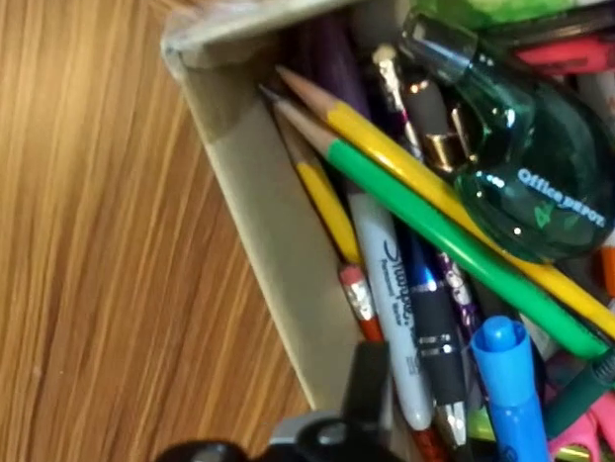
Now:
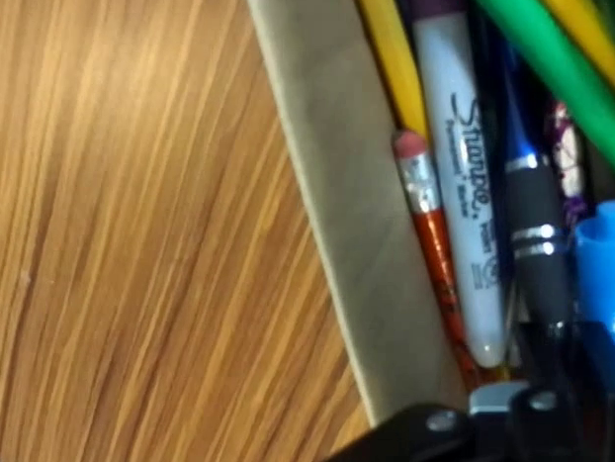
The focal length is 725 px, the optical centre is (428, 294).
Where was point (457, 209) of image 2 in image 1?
[392, 319]
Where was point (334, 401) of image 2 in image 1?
hidden
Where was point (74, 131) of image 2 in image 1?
[72, 255]
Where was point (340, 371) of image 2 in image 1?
hidden
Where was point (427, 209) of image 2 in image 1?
[368, 317]
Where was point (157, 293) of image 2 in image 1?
[152, 373]
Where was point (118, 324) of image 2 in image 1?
[120, 401]
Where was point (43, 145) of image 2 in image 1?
[47, 269]
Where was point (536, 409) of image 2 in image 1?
on the gripper
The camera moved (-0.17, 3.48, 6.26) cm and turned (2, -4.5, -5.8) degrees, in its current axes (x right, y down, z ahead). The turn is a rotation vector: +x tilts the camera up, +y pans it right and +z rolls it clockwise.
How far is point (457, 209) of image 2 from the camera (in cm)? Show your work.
In image 1: (392, 319)
Lens distortion: small
Without the rotation = (392, 319) rotated by (-2, 4.5, 5.8) degrees = (445, 343)
Disparity in y = 343 − 209 = 134 px
Pixels from centre = 343 − 294 = 49 px
Depth = (focal length × move down − pixels from centre × move ahead) ÷ disparity = (725 × 3.48 − 49 × 6.26) ÷ 134 = (2523 − 306.74) ÷ 134 = 2216.26 ÷ 134 = 16.5 cm
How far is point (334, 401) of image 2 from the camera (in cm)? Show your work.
In image 1: hidden, so can't triangulate
Depth by eye ≈ 27.6 cm
